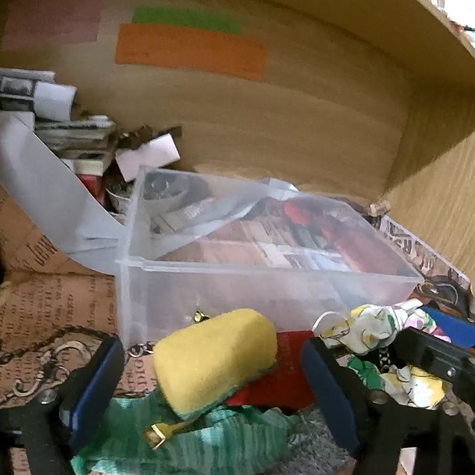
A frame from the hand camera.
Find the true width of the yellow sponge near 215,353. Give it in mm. Approximately 39 mm
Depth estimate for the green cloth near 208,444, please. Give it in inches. Approximately 3.8 in
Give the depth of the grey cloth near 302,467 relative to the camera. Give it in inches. Approximately 4.1 in
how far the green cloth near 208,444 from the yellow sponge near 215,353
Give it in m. Approximately 0.041 m
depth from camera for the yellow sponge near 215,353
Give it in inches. Approximately 4.6 in
